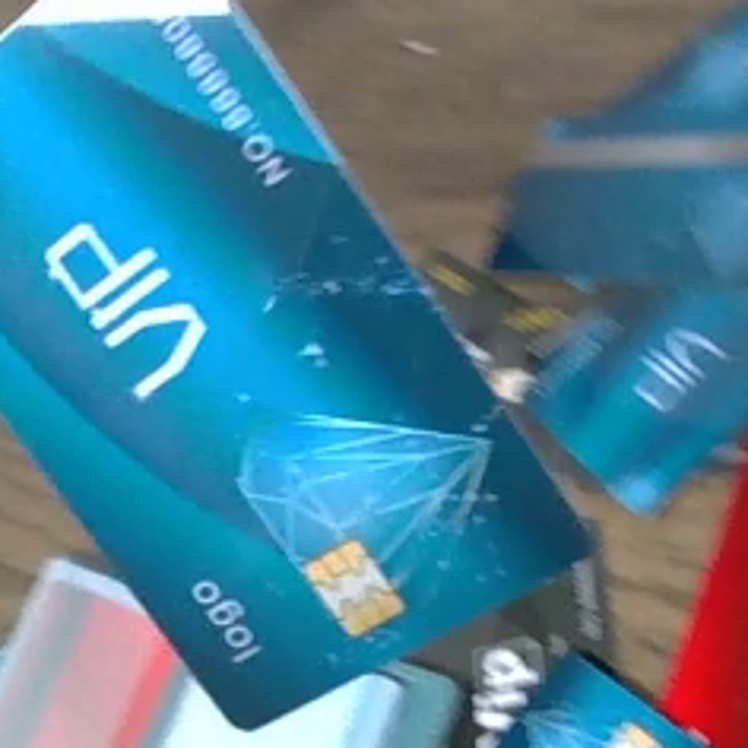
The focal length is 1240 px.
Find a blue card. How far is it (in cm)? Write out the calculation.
Pixel: (166, 280)
Edge pixels: (3, 39), (411, 651)
Size in pixels = sqrt((411 - 3)**2 + (651 - 39)**2) = 736 px
Real size ~ 8.4 cm
Distance = focal length * real size / size in pixels = 1240 * 8.4 / 736 = 14.2 cm
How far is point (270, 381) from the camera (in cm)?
14.1
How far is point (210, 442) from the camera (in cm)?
14.5
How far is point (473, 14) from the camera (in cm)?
40.6
